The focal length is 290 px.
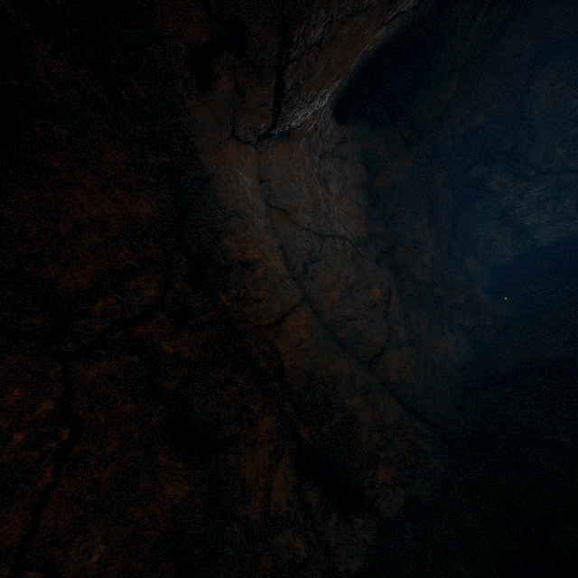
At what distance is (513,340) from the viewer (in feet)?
16.5

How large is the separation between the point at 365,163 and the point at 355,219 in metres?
1.35

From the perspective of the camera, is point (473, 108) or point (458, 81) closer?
point (458, 81)

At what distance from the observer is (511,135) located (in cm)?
784

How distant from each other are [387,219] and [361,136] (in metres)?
1.82

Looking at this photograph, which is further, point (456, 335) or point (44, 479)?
point (456, 335)

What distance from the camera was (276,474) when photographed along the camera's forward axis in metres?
3.00

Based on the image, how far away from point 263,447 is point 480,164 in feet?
32.6

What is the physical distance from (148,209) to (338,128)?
3.67 metres

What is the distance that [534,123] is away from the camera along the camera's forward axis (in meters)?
7.75

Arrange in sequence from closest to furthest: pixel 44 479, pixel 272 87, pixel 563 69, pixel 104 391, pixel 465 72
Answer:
1. pixel 44 479
2. pixel 104 391
3. pixel 272 87
4. pixel 465 72
5. pixel 563 69

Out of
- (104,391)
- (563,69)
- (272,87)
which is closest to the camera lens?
(104,391)

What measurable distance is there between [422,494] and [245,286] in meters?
2.95

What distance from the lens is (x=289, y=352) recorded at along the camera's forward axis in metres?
3.54

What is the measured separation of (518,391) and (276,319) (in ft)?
9.78

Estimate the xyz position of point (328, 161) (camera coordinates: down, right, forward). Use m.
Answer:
(-2.28, 0.70, 5.16)

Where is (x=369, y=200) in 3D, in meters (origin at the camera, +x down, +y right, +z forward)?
(-1.99, 1.81, 6.48)

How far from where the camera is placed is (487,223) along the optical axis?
9.70 meters

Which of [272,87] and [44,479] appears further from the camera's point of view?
[272,87]

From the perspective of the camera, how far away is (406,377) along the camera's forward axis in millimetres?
4062

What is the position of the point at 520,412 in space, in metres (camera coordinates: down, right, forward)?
(1.35, 2.53, 3.16)

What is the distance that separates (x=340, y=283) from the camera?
4.67 meters

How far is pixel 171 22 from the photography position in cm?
241
